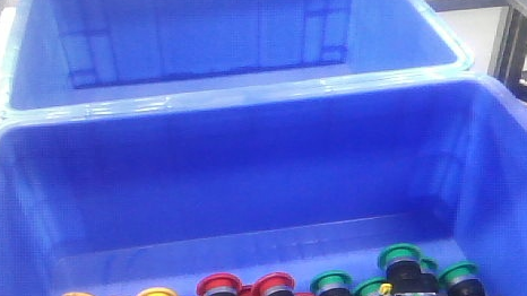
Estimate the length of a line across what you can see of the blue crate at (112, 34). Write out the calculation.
Actual span ≈ 43.1 cm
Edge pixels: (9, 42), (442, 21)
Span in pixels = √((442 − 9)² + (42 − 21)²) = 434 px
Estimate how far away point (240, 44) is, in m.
0.77
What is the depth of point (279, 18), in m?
0.75
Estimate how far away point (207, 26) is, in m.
0.74
